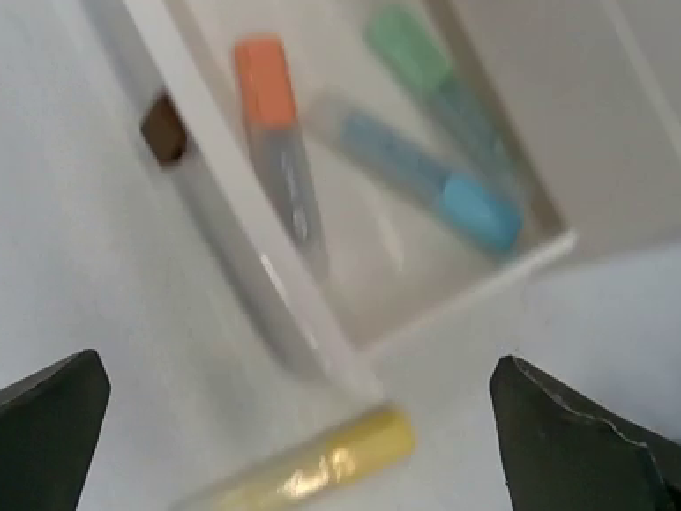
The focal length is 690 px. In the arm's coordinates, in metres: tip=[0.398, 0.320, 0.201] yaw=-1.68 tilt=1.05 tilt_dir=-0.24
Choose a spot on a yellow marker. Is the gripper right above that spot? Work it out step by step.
Yellow marker: pixel (351, 451)
Going straight down, the gripper lands at: (221, 386)
Offset right in the image ~ 0.059 m
Offset up in the image ~ -0.029 m
Image right, in the arm's axes = (cos(yaw), sin(yaw)) = (cos(-1.68), sin(-1.68)) = (-0.109, -0.994)
Image up, in the arm's axes = (-sin(yaw), cos(yaw)) = (0.994, -0.109)
Move = offset right * image right + offset up * image up = 0.059 * (-0.109, -0.994) + (-0.029) * (0.994, -0.109) = (-0.035, -0.055) m
New position = tip + move = (0.398, 0.320) + (-0.035, -0.055) = (0.363, 0.265) m
Distance to move = sqrt((-0.035)**2 + (-0.055)**2) = 0.065 m
Lined up (within 0.02 m)? 0.065 >= 0.02, so no
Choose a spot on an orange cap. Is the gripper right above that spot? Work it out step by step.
Orange cap: pixel (261, 64)
Going straight down, the gripper lands at: (221, 386)
Offset right in the image ~ 0.010 m
Offset up in the image ~ 0.145 m
Image right, in the arm's axes = (cos(yaw), sin(yaw)) = (cos(-1.68), sin(-1.68)) = (-0.109, -0.994)
Image up, in the arm's axes = (-sin(yaw), cos(yaw)) = (0.994, -0.109)
Move = offset right * image right + offset up * image up = 0.010 * (-0.109, -0.994) + 0.145 * (0.994, -0.109) = (0.143, -0.026) m
New position = tip + move = (0.398, 0.320) + (0.143, -0.026) = (0.541, 0.294) m
Distance to move = sqrt(0.143**2 + (-0.026)**2) = 0.145 m
Lined up (within 0.02 m)? 0.145 >= 0.02, so no
